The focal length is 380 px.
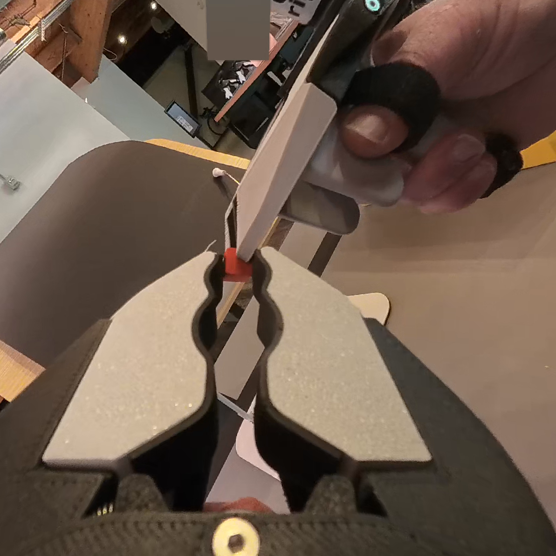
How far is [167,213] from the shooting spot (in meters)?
0.406

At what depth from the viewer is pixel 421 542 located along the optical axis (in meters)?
0.051

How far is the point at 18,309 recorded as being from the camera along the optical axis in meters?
0.368

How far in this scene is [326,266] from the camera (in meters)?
0.580

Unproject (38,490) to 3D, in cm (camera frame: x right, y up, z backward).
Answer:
(-3.8, -3.3, -5.4)

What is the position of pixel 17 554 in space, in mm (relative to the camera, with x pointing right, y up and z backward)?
(-34, -36, -44)

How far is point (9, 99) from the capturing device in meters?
3.934

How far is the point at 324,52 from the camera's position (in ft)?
0.438

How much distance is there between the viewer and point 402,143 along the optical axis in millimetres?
154

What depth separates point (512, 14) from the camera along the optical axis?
6.28 inches

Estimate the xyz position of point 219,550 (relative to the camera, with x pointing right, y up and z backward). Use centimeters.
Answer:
(-0.8, -3.6, -4.8)

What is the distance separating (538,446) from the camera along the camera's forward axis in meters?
0.250
